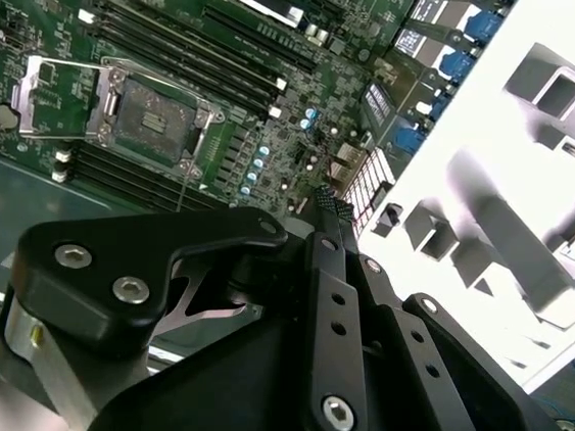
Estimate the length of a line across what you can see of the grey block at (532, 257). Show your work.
Physical span ≈ 3.0 cm
Endpoints: (513, 276), (544, 247)
Apparent span = sqrt((544 - 513)^2 + (276 - 247)^2) = 42 px
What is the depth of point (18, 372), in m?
0.082
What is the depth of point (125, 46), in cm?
30.5
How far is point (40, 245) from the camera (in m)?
0.073
